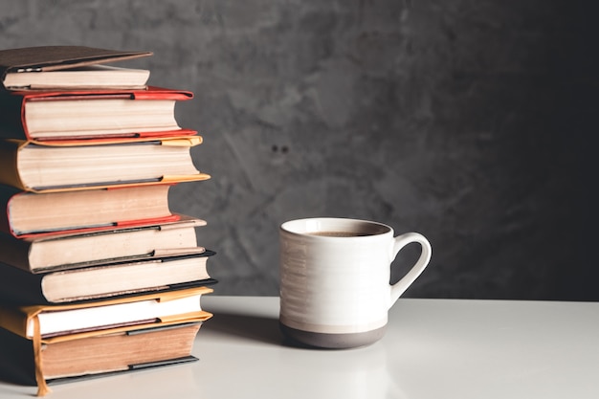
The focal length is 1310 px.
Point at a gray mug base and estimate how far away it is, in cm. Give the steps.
Pixel: (332, 338)
Edge pixels: (282, 332), (382, 337)
Span in pixels = √((382 - 282)² + (337 - 332)²) = 100 px
Physical span ≈ 7.8 cm
Depth = focal length · physical span / span in pixels = 1310 · 7.8 / 100 = 102.2 cm
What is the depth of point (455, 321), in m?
1.121
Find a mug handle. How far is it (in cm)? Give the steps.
Pixel: (414, 268)
Edge pixels: (389, 307), (418, 233)
Span in pixels = √((418 - 389)² + (307 - 233)²) = 79 px
Physical span ≈ 6.4 cm
Depth = focal length · physical span / span in pixels = 1310 · 6.4 / 79 = 106.1 cm
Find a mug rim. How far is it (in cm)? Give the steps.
Pixel: (335, 219)
Edge pixels: (279, 227), (392, 229)
Span in pixels = √((392 - 279)² + (229 - 227)²) = 113 px
Physical span ≈ 9.2 cm
Depth = focal length · physical span / span in pixels = 1310 · 9.2 / 113 = 106.7 cm
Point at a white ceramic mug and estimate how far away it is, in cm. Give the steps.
Pixel: (341, 280)
Edge pixels: (281, 328), (415, 232)
Span in pixels = √((415 - 281)² + (328 - 232)²) = 165 px
Physical span ≈ 12.9 cm
Depth = focal length · physical span / span in pixels = 1310 · 12.9 / 165 = 102.4 cm
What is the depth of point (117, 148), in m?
0.970
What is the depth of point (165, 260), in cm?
99.1
